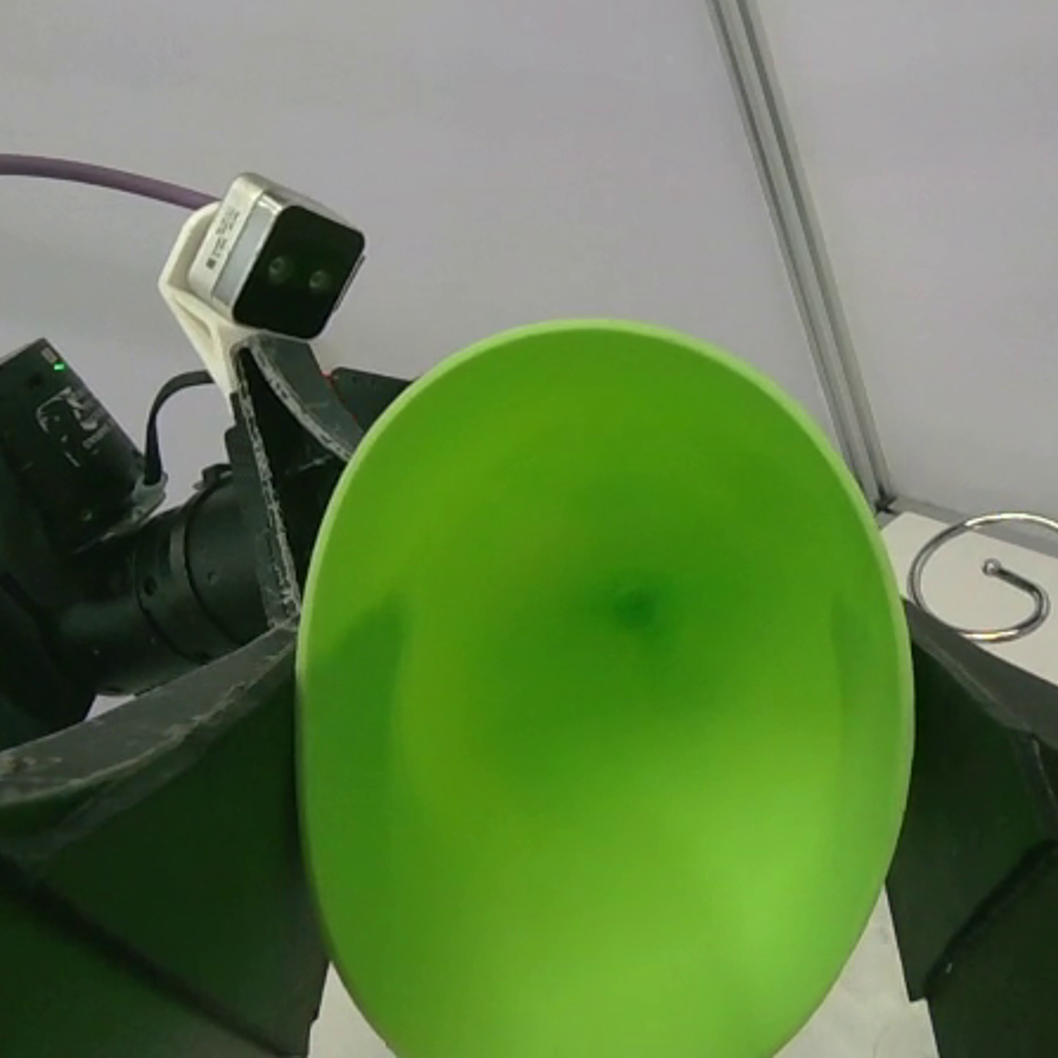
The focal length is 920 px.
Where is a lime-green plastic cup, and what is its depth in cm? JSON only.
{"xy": [604, 666], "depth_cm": 14.5}
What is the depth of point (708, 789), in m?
0.129
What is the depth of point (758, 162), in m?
0.836
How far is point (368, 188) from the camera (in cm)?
67.3
